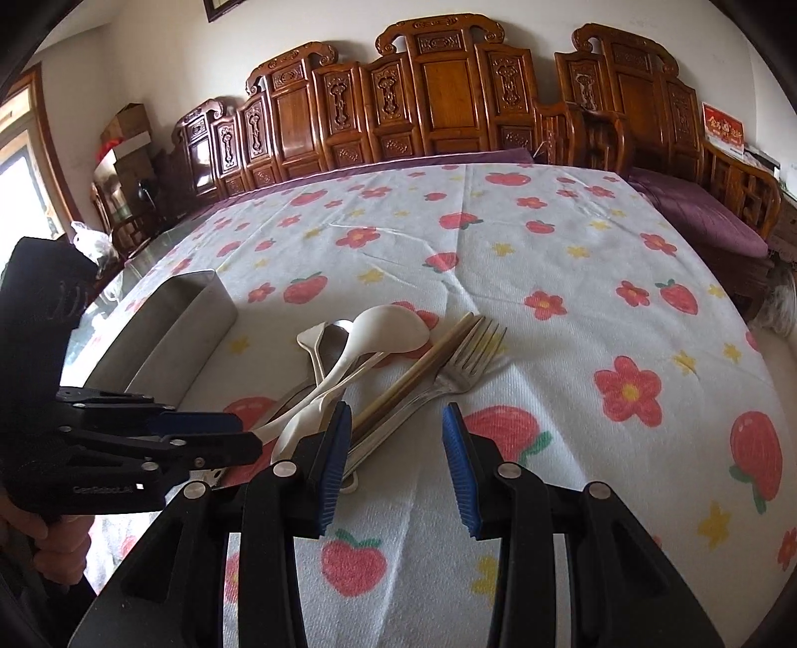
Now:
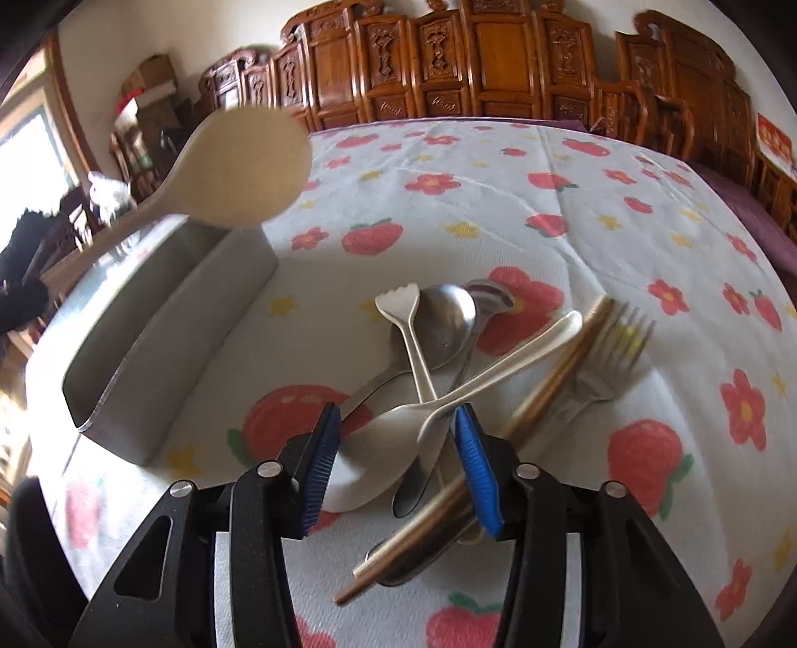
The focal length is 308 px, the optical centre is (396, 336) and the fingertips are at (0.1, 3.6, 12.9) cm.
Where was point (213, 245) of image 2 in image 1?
[191, 300]
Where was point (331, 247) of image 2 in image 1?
[275, 299]
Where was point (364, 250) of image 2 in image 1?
[298, 300]
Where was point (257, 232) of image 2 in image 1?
[222, 289]
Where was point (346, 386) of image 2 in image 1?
[275, 395]
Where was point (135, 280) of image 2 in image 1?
[127, 328]
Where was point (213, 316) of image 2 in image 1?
[191, 354]
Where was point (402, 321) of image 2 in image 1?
[311, 348]
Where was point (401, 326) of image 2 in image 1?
[311, 352]
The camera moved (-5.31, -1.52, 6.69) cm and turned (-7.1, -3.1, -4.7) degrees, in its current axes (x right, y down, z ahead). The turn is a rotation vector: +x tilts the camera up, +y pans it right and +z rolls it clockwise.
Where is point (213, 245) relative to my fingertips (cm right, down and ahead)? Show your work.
Match in image 1: (191, 300)
Lens distortion: too large to triangulate
Depth ≈ 25.6 cm
Right of the camera ≈ -18.1 cm
Down from the camera ≈ -9.0 cm
From the fingertips = (right, down, depth) − fingertips = (-18.1, -9.0, 25.6) − (0.1, 3.6, 12.9) = (-18.2, -12.6, 12.7) cm
Between the fingers? no
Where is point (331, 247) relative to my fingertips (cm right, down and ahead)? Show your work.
Match in image 1: (275, 299)
Lens distortion: too large to triangulate
Depth ≈ 23.8 cm
Right of the camera ≈ -5.3 cm
Down from the camera ≈ -7.2 cm
From the fingertips = (right, down, depth) − fingertips = (-5.3, -7.2, 23.8) − (0.1, 3.6, 12.9) = (-5.4, -10.8, 10.9) cm
Between the fingers? no
